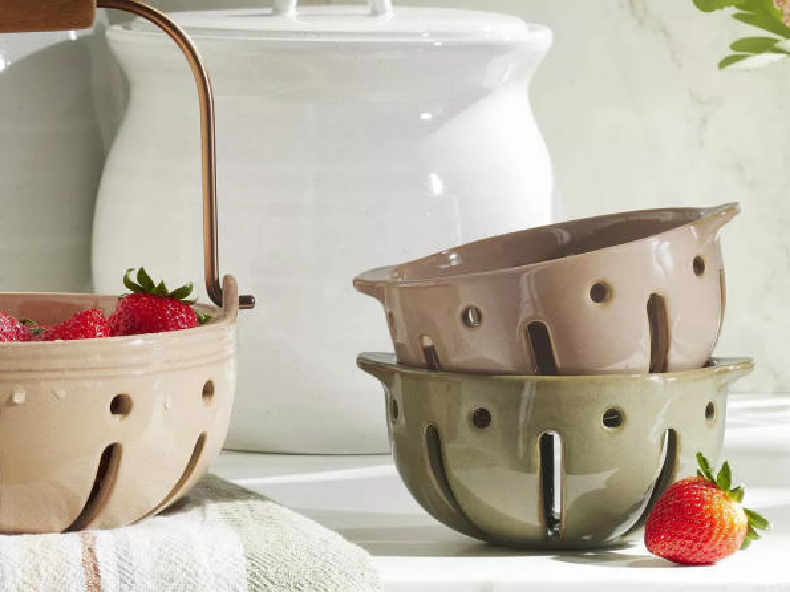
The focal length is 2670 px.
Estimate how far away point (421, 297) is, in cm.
104.0
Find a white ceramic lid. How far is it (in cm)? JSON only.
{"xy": [344, 16], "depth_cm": 123.2}
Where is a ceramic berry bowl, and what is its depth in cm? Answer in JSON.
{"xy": [549, 447], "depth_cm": 102.1}
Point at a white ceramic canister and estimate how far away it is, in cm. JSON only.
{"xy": [320, 179], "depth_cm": 118.3}
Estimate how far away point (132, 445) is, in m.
0.98
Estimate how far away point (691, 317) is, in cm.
103.5
